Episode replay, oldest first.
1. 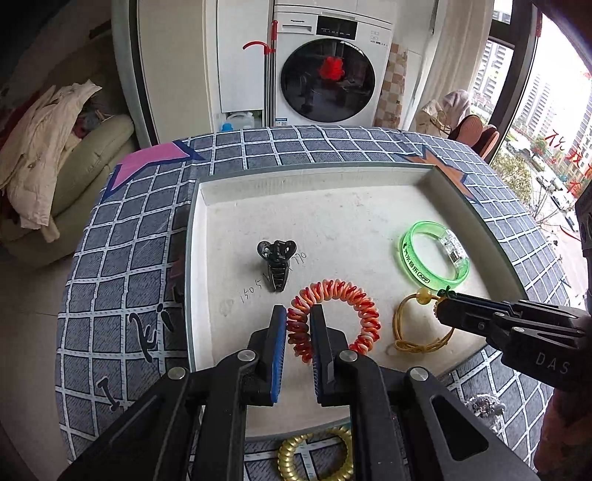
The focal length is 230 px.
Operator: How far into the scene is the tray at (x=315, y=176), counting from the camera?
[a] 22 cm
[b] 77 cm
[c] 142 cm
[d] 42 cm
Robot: [a]
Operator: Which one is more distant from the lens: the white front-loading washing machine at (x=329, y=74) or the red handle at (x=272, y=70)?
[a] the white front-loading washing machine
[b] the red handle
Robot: [a]
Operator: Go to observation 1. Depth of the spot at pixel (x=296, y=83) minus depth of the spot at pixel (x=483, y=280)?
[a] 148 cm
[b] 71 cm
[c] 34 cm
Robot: [b]
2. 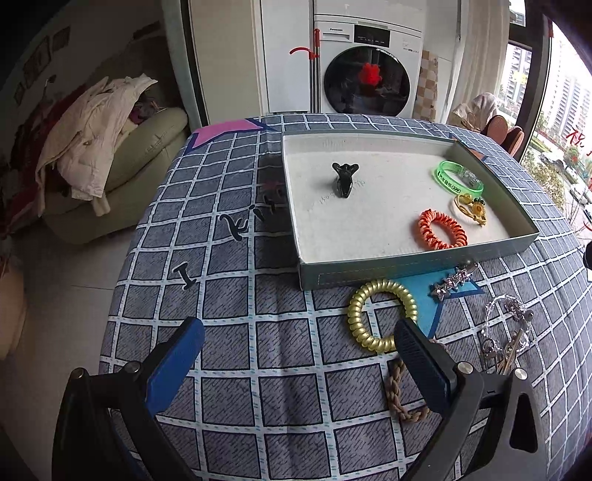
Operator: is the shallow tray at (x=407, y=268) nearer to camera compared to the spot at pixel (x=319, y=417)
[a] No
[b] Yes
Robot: [a]
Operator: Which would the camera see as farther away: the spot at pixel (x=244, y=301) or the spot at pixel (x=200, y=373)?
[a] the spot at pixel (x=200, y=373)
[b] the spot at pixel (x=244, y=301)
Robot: [b]
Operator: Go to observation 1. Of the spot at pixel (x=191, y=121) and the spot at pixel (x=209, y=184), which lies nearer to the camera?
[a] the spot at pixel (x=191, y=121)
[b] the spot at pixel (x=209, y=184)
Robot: [b]
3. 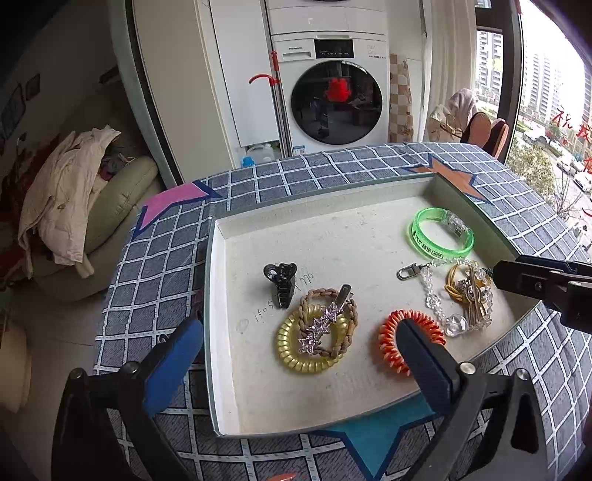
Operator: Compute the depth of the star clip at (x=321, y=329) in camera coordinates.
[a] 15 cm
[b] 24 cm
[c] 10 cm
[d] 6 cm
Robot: [a]
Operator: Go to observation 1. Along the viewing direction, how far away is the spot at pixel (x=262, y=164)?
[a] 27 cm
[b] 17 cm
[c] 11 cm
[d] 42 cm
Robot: [a]
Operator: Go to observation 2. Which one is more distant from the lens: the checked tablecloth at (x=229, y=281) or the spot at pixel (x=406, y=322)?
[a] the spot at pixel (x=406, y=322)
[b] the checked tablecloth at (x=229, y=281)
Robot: [b]
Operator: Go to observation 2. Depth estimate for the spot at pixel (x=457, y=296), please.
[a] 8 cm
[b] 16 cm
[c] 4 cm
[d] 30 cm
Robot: [b]
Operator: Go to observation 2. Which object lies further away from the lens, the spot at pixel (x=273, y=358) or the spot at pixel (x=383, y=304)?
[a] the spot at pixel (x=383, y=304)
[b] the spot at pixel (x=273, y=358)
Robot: [a]
